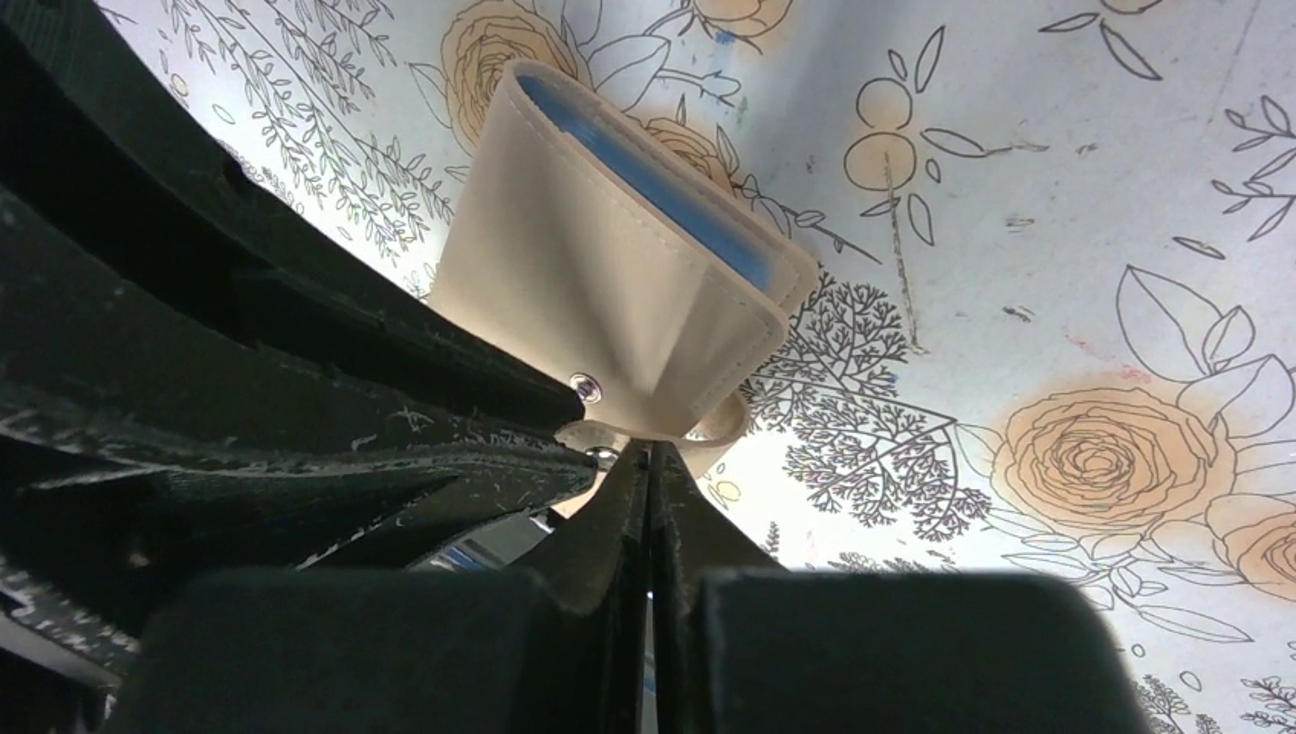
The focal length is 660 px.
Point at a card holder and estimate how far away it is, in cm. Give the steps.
Position in the image: (613, 274)
Edges: (467, 182), (738, 386)
Size in the image = sqrt((738 - 467)^2 + (386 - 182)^2) = 339 px
Physical size ≈ 7.6 cm
Distance from the camera = focal length * physical size / size in the image = 660 * 7.6 / 339 = 14.8 cm
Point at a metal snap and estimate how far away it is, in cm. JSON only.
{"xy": [583, 383], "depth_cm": 16.0}
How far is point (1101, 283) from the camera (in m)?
0.115
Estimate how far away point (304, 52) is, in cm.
16.5
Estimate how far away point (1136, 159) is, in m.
0.103
